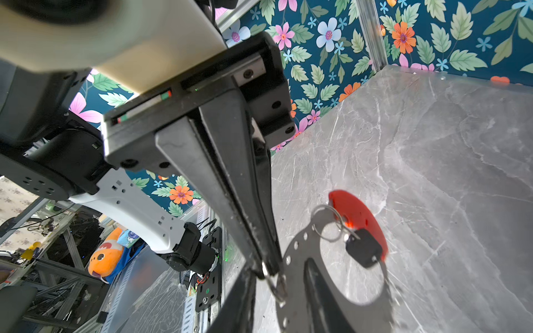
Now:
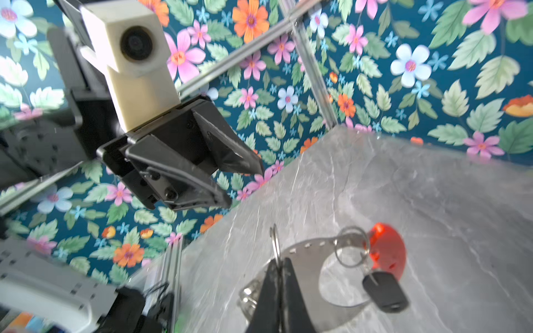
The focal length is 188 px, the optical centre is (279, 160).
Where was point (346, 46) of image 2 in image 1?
out of view
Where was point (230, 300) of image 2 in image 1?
hidden
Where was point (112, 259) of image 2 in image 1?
[169, 197]
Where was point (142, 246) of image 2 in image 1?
[190, 188]
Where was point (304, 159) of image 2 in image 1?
[344, 108]
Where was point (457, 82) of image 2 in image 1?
out of view
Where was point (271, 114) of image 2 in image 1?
[309, 55]
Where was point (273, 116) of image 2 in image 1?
[311, 57]
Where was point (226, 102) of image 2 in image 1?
hidden
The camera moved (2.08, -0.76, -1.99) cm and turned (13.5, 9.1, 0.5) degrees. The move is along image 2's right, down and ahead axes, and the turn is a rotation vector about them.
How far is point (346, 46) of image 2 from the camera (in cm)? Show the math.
In image 1: out of view, so can't triangulate
Depth by eye ≈ 52.9 cm
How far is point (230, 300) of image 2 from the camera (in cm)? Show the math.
In image 1: hidden, so can't triangulate
Depth by eye ≈ 41.0 cm
